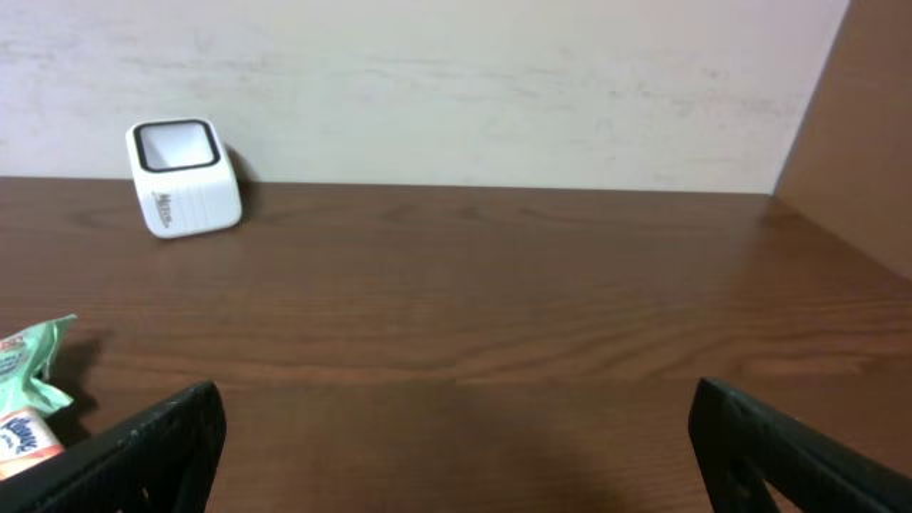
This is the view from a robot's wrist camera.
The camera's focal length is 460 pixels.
[request] Relative to the white barcode scanner, does the packet located at 33,399 belong to the foreground or the background of the shot?
[reply] The foreground
[request] Once the picture is rotated 180 degrees, which would have the larger top-origin y pixel value, the packet located at 33,399 or the white barcode scanner?
[reply] The white barcode scanner
[request] Reading the photo left to right like a line of English text, do you come to the white barcode scanner after or before the photo's centre?
[reply] Before
[request] If a gradient fades the image to black at its top edge, which of the packet located at 33,399 or the white barcode scanner would be dimmed more?
[reply] The white barcode scanner
[request] Suppose the packet located at 33,399 and the white barcode scanner traded spots. Would the packet located at 33,399 then be farther from the camera than the white barcode scanner?
[reply] Yes
[request] Which gripper side, right or left, should face away from the white barcode scanner for a sideways push, as the camera sees it?
[reply] Right
